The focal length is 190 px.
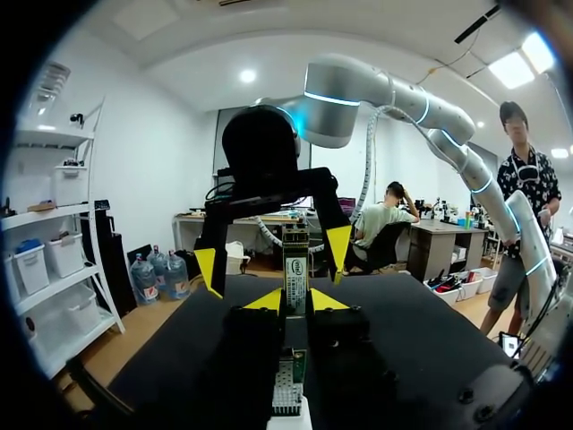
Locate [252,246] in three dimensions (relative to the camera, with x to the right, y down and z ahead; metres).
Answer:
(-0.708, 0.453, 2.996)

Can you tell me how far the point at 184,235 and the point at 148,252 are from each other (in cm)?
83.7

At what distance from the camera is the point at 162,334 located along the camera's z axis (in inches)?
9.68

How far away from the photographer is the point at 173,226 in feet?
7.68

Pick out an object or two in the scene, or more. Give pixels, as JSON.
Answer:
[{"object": "optical module", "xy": [295, 267]}]

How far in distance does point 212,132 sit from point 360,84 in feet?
11.39

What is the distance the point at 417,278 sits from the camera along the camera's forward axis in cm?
159.9

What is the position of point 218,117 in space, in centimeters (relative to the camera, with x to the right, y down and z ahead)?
(-145.0, -189.4, 294.9)

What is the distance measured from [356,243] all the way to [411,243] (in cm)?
68.1

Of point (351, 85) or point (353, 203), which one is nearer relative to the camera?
point (351, 85)

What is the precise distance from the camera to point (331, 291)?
0.49 m

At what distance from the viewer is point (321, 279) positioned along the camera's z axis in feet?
1.89

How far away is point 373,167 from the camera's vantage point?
9.163 ft

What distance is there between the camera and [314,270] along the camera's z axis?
1655 mm

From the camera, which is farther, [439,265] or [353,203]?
[353,203]

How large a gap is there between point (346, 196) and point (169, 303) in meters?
2.78

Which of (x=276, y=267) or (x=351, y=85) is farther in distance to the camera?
(x=276, y=267)

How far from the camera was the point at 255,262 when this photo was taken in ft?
9.35
